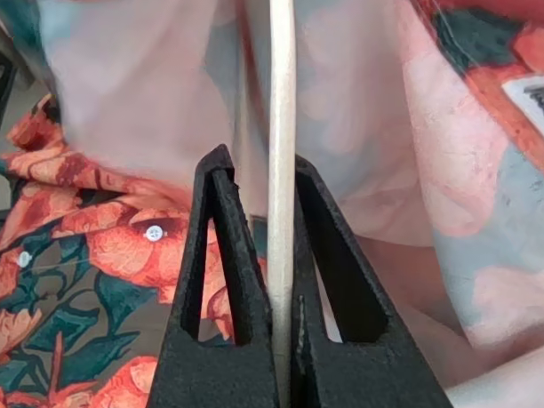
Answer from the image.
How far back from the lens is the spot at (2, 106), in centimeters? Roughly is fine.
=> 65 cm.
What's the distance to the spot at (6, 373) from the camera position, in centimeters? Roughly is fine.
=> 36 cm.
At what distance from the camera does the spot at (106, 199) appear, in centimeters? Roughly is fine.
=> 45 cm.
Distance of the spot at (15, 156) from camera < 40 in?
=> Yes.
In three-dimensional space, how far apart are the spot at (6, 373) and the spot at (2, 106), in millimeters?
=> 395 mm.
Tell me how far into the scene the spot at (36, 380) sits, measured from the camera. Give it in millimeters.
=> 359 mm.
